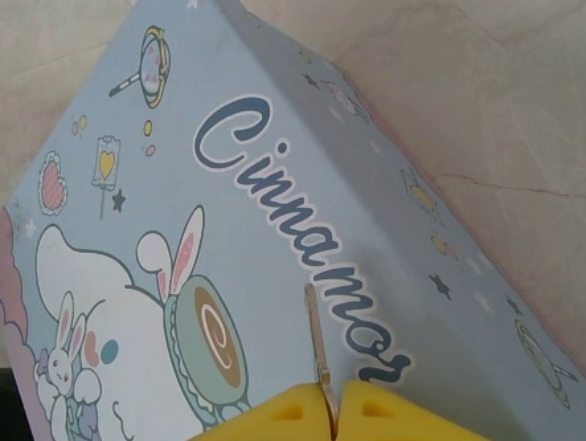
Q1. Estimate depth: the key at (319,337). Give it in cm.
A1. About 9.8 cm from the camera.

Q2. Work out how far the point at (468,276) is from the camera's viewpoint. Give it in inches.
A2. Depth: 4.7 in.

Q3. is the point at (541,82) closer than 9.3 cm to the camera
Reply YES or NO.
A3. NO

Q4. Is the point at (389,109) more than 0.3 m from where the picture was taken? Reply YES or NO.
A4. NO

